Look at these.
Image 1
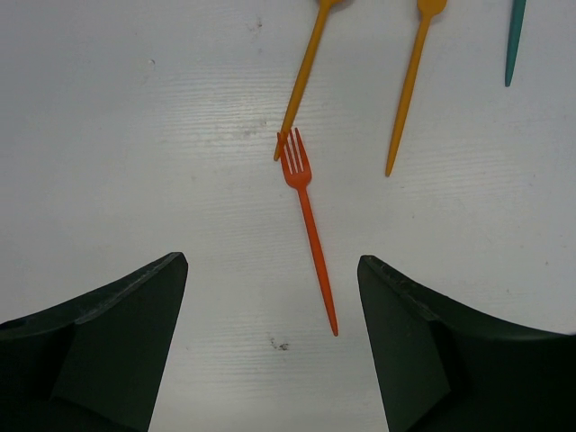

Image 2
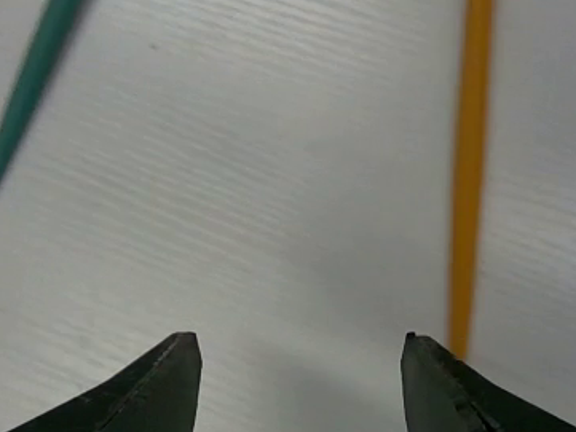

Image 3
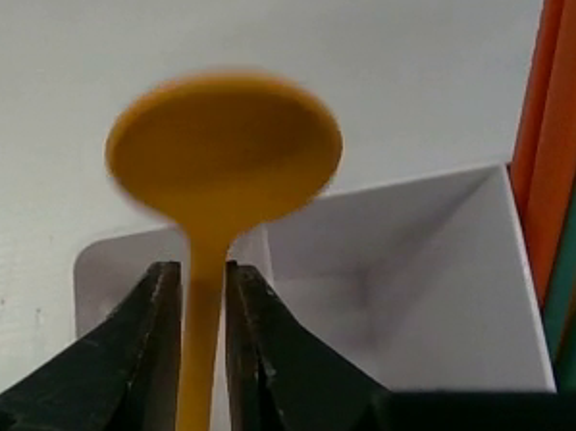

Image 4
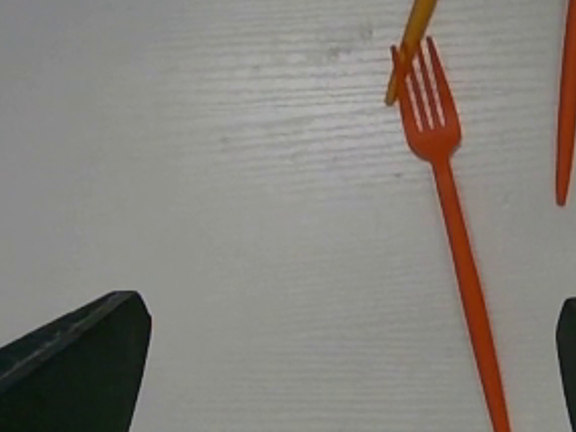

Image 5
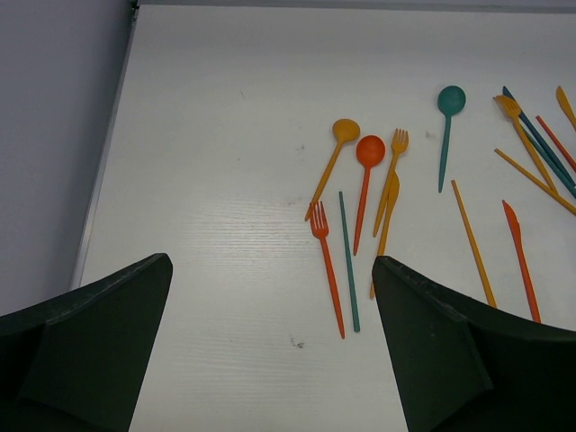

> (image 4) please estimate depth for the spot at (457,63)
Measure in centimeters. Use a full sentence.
The range from the camera to the spot at (457,63) is 32.2cm.
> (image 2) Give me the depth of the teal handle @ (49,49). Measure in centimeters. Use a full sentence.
In camera coordinates, the teal handle @ (49,49) has a depth of 19.4cm.
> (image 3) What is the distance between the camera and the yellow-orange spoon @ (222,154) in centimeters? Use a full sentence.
Looking through the camera, the yellow-orange spoon @ (222,154) is about 13.8cm away.
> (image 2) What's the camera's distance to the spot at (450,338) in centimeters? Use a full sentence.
The spot at (450,338) has a depth from the camera of 18.8cm.
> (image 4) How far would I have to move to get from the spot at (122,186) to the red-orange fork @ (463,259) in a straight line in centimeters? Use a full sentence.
A string stretched from the spot at (122,186) to the red-orange fork @ (463,259) would measure 14.9cm.
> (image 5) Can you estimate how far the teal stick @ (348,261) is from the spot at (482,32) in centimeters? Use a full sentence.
The Euclidean distance from the spot at (482,32) to the teal stick @ (348,261) measures 46.8cm.
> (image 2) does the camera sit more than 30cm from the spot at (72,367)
no
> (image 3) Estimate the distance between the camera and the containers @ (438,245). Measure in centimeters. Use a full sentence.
The distance between the camera and the containers @ (438,245) comes out to 20.5cm.
